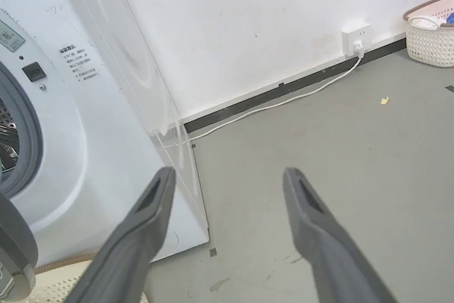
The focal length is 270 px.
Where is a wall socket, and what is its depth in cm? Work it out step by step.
Position in the image: (357, 30)
Opposite edges: (342, 38), (371, 38)
Span in the image = 371 − 342 = 29 px
Physical span ≈ 10.5 cm
Distance from the camera = focal length × physical span ÷ span in the image = 270 × 10.5 ÷ 29 = 97.8 cm
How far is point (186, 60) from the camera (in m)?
0.913
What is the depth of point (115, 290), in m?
0.063
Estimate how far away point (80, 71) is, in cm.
36.0
